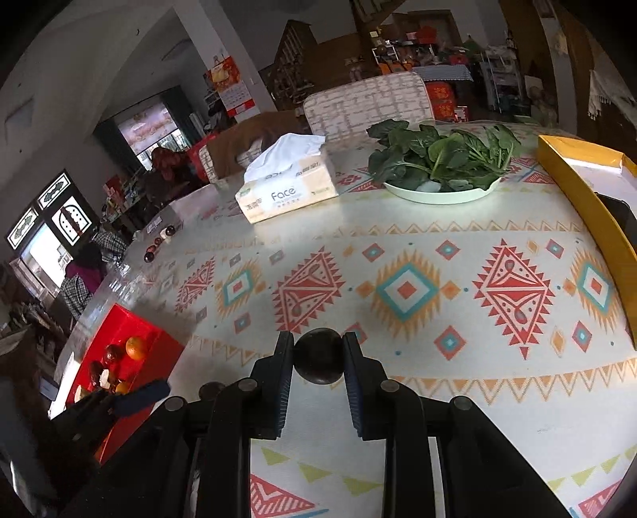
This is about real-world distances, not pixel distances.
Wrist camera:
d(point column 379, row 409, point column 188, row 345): 23 cm
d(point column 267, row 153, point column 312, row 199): 10 cm
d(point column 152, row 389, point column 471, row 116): 322 cm
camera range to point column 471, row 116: 191 cm
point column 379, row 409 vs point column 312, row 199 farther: point column 312, row 199
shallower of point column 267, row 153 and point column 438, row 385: point column 438, row 385
